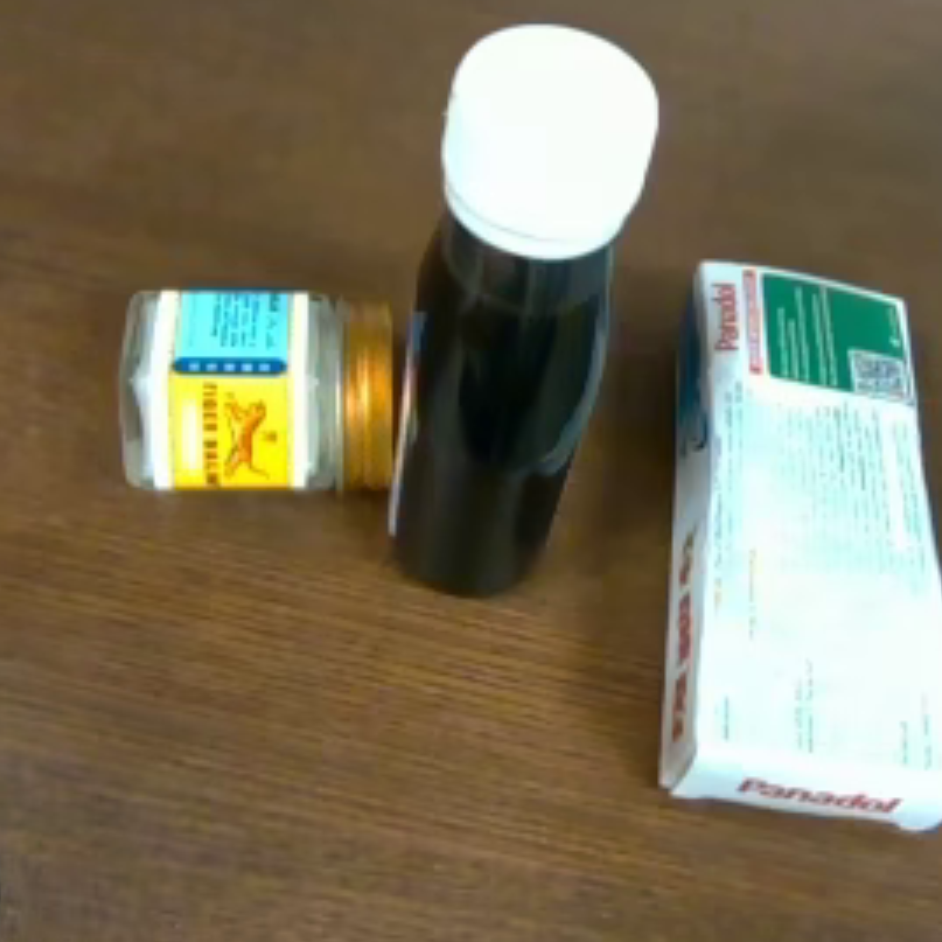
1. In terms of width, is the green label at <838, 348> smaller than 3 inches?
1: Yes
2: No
1
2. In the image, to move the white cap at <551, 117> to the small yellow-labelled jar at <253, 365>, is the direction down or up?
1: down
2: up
1
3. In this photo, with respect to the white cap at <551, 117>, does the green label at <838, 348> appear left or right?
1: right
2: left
1
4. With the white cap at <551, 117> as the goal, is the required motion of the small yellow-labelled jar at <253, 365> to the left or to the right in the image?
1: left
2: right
2
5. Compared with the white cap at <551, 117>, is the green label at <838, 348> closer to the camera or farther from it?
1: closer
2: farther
2
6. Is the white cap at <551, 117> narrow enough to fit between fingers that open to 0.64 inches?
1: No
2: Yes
1
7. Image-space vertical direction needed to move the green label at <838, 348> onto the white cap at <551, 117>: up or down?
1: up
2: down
1
